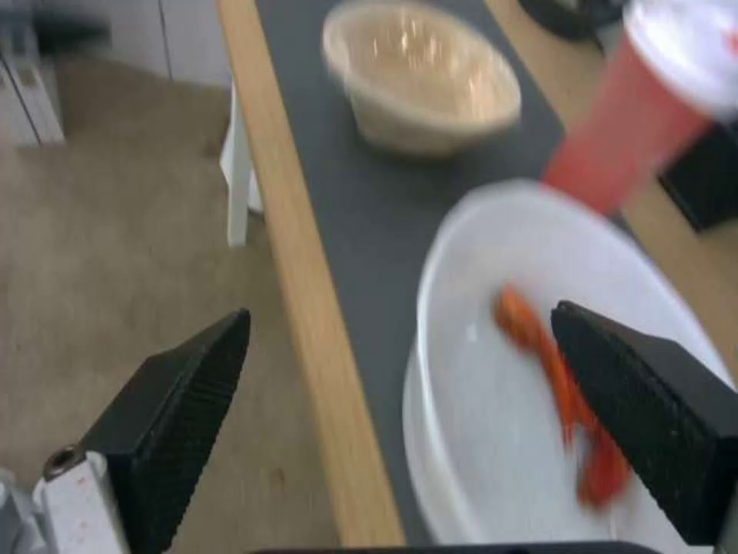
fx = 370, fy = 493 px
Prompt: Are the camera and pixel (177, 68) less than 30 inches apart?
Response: no

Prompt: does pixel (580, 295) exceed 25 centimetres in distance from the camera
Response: yes

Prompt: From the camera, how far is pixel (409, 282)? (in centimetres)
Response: Pixel (409, 282) sits about 34.4 centimetres away.

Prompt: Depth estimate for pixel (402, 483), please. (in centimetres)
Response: The camera is 27.0 centimetres from pixel (402, 483).

